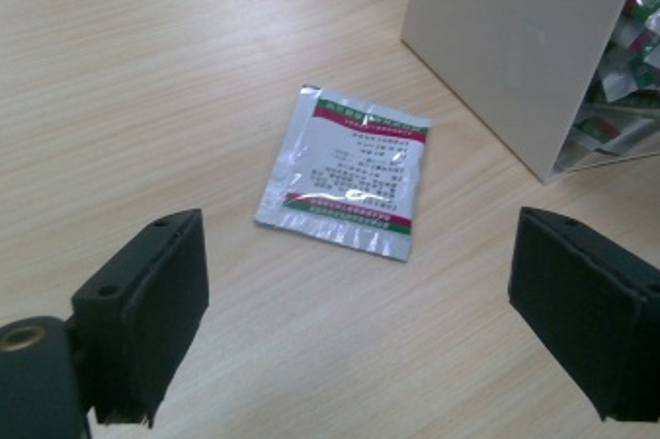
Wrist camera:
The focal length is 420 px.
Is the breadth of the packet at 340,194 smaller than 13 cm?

yes

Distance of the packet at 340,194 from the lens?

approximately 19.6 cm

